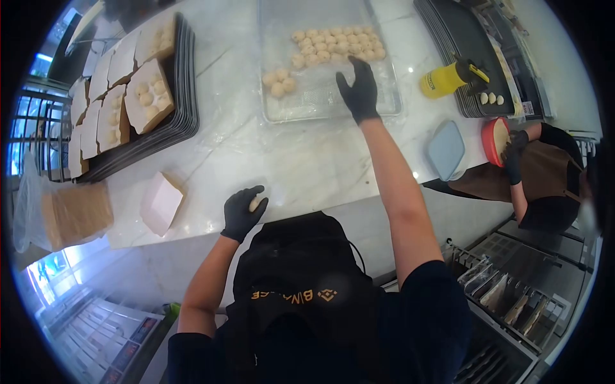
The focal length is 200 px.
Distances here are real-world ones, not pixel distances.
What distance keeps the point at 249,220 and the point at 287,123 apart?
0.268 metres

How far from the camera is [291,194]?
54.5 cm

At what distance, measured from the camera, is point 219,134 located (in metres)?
0.487

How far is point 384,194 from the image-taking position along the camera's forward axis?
399 mm

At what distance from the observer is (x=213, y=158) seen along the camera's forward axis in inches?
19.68

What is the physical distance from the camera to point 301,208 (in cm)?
55.7

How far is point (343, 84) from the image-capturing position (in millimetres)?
386

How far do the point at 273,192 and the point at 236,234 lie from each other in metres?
0.160

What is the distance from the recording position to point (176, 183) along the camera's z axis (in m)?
0.498

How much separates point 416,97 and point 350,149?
28.5 cm

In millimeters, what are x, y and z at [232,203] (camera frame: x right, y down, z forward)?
(-183, 37, 452)

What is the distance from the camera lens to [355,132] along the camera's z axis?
0.521 meters

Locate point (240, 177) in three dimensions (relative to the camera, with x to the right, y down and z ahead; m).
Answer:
(-0.188, -0.029, 0.522)

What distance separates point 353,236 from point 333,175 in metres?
0.947

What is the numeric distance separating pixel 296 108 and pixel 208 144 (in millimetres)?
262

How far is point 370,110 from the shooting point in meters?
0.394

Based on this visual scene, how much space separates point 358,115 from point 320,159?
174mm

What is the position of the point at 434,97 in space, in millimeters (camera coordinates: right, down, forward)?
(432, -312, 517)
